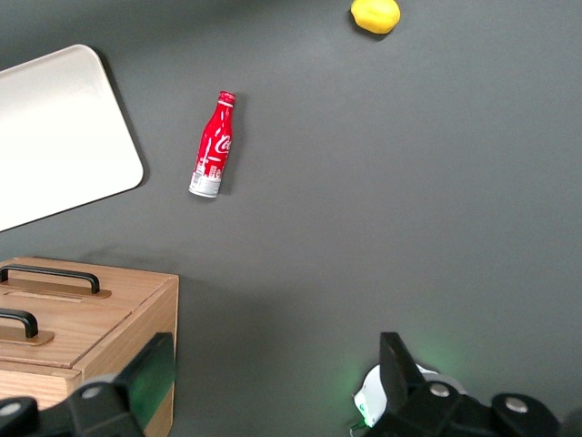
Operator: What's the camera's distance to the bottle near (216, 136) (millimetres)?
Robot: 608
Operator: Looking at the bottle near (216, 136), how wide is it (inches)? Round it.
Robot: 2
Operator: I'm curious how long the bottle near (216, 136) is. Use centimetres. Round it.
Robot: 19
